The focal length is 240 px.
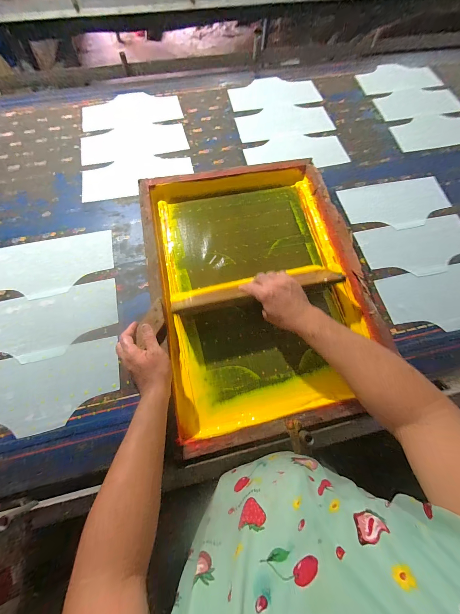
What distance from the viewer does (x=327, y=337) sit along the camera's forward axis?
1.351 ft

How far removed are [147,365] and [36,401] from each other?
0.947ft

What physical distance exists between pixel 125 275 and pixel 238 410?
16.91 inches

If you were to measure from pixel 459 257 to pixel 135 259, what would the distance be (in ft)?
2.924

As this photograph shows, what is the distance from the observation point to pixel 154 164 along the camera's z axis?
2.481ft

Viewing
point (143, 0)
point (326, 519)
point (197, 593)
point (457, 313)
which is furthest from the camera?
point (143, 0)

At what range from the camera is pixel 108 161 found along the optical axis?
2.474 feet

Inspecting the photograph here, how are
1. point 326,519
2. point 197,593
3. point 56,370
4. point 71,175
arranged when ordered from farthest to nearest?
1. point 71,175
2. point 56,370
3. point 326,519
4. point 197,593

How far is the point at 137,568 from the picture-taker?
0.932 ft

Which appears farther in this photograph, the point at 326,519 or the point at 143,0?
the point at 143,0

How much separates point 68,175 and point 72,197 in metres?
0.095

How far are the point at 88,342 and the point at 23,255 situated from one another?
12.36 inches

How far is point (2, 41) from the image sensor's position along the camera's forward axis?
1.222 meters

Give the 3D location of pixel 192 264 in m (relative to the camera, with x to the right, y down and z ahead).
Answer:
(-0.098, -0.111, 0.627)

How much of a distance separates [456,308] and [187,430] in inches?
28.75

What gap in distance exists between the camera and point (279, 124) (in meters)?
0.837

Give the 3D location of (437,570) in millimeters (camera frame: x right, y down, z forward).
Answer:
(163, 207, 184)

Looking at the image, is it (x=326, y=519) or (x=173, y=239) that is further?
(x=173, y=239)

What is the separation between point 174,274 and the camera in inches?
24.14

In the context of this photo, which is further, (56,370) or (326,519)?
(56,370)

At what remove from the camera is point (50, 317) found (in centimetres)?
57.1

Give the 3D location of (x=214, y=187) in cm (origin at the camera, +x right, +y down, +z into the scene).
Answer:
(-4.6, -36.0, 72.0)

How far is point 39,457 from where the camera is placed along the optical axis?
0.485 metres
